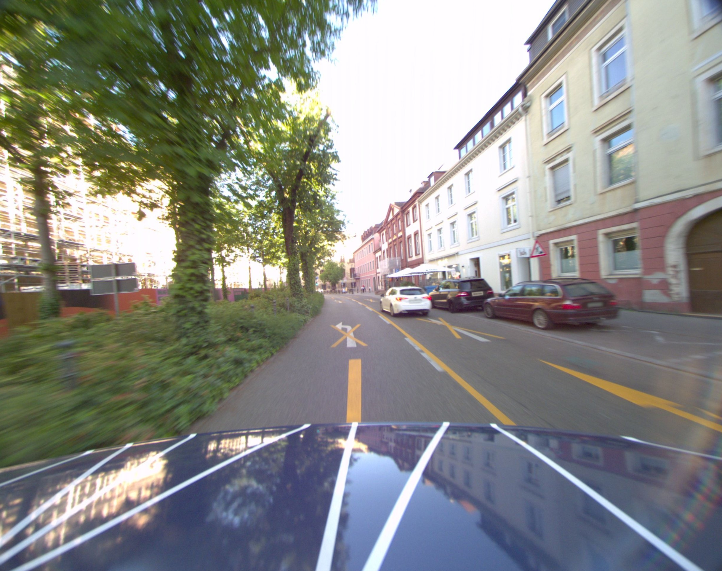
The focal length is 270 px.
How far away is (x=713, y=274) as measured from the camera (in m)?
7.62

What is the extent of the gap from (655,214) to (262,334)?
40.4 feet

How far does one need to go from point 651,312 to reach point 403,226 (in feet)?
90.2

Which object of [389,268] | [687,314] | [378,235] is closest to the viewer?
[687,314]

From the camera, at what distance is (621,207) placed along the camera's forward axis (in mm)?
9857

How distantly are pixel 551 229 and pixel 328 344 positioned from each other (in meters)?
12.1

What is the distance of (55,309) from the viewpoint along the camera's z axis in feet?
24.5

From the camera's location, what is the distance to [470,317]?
487 inches

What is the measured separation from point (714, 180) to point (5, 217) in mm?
33763

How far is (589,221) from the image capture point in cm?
1104

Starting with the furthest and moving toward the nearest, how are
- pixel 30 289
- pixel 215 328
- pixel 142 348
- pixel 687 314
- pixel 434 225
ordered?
pixel 434 225, pixel 30 289, pixel 687 314, pixel 215 328, pixel 142 348

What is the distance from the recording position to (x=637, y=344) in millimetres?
6343

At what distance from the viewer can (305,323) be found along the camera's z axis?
431 inches

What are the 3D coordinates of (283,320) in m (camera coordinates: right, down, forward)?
(-2.58, 1.17, 8.91)

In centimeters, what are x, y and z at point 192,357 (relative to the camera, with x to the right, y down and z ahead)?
(-279, 119, 438)

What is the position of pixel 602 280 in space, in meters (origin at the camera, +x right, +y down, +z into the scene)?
(9.40, -0.21, 10.75)

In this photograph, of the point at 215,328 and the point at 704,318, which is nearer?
the point at 215,328

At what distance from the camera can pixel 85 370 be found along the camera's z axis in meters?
2.96

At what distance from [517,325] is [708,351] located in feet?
14.5

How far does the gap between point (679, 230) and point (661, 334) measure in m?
3.50

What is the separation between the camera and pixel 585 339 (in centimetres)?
714

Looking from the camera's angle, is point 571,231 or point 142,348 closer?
point 142,348

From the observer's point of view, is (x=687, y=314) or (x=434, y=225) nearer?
(x=687, y=314)
